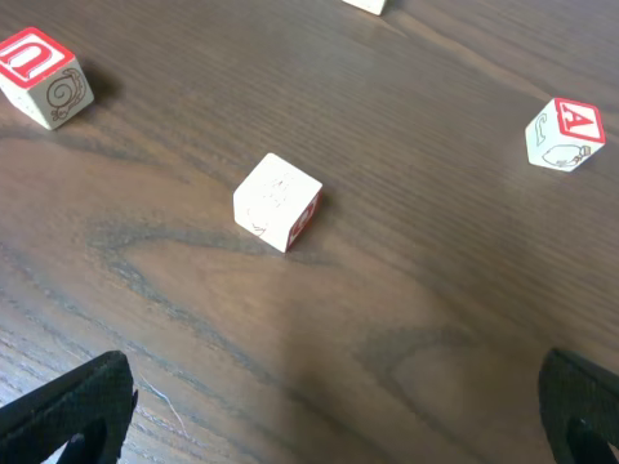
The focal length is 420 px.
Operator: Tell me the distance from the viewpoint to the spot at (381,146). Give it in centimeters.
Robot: 25 centimeters
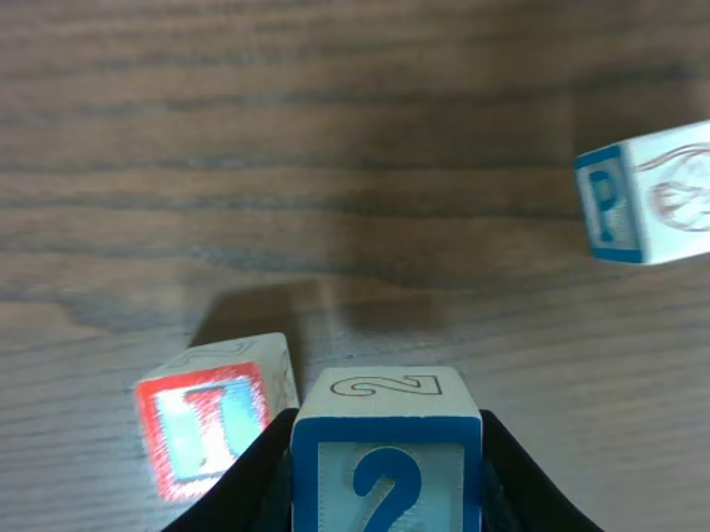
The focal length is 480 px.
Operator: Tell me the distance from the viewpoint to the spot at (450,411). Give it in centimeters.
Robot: 7 centimeters
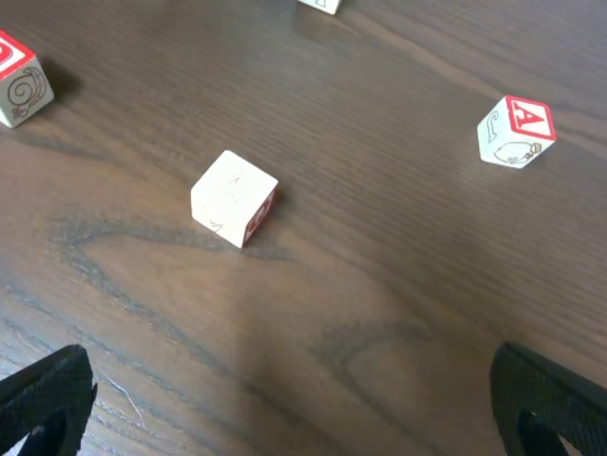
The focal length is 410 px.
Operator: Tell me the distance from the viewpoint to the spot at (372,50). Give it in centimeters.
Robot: 29 centimeters
